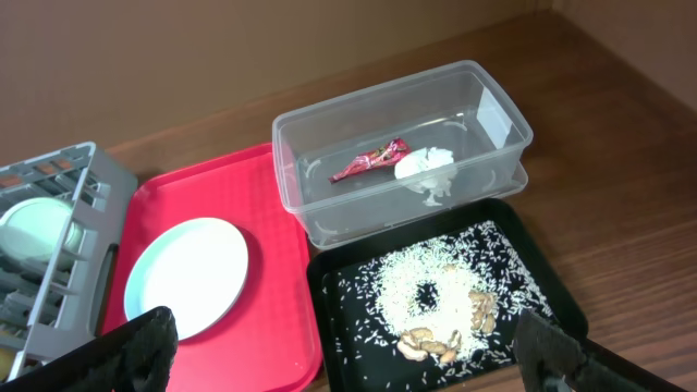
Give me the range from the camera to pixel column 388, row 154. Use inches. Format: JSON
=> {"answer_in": 21.7}
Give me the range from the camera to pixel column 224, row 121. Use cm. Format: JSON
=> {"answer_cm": 71.4}
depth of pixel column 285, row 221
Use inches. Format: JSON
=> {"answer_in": 21.1}
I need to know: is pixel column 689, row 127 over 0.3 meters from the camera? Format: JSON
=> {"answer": true}
